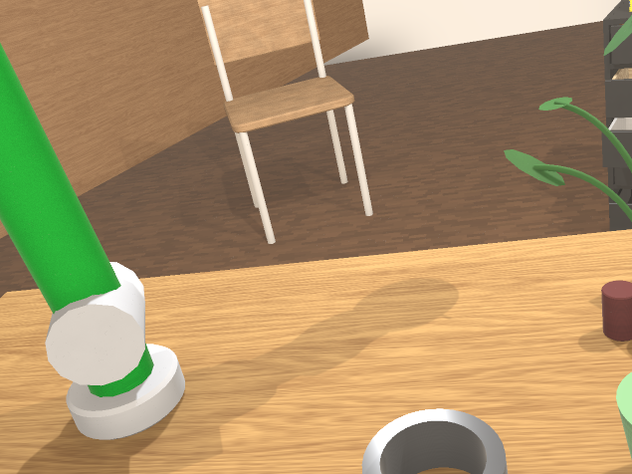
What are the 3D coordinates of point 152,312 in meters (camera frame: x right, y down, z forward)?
(-0.203, 0.093, 0.869)

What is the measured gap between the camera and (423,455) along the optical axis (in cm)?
53.8

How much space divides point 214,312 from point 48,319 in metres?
0.238

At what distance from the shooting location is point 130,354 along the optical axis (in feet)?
2.085

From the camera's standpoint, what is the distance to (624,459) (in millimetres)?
510

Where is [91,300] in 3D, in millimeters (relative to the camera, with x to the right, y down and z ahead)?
(-197, 55, 614)

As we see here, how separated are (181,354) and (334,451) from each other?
0.253m

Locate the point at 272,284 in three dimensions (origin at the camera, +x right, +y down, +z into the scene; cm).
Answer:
(-5.5, 5.9, 86.8)

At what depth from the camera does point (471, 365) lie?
25.37 inches

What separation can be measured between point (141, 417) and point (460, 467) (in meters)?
0.300

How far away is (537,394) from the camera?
23.26 inches

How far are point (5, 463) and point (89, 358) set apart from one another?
14.2 centimetres

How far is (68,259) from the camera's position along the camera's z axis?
0.603 metres

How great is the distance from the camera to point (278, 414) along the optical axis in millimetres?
643

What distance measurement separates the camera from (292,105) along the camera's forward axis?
7.953 ft

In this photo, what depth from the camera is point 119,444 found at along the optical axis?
65.5cm
